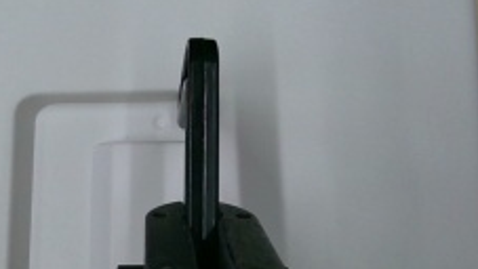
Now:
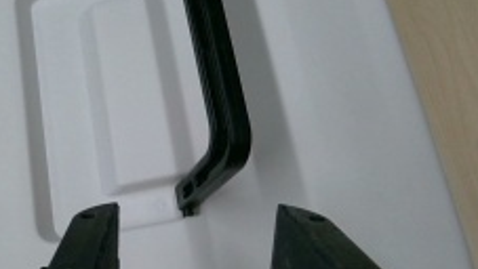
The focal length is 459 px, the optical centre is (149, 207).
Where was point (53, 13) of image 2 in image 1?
[63, 135]
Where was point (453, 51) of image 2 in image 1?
out of view
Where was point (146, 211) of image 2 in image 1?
out of view
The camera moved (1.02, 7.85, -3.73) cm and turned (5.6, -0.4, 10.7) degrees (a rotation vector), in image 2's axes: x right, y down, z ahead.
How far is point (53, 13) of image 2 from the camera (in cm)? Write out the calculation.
Match in image 1: (63, 135)
Lens distortion: small
With the camera's turn undone = (63, 135) rotated by (-5.6, 0.4, -10.7) degrees = (59, 197)
Shift in y = 197 - 13 = 184 px
Pixels from centre = 197 - 207 = -10 px
Depth = (focal length × move down - pixels from centre × move ahead) / shift = (459 × 7.85 - (-10) × (-3.73)) / 184 = (3603.15 - 37.3) / 184 = 3565.85 / 184 = 19.4 cm
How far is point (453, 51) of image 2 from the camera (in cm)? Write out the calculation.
Match in image 1: out of view, so can't triangulate
Depth by eye ≈ 30.8 cm
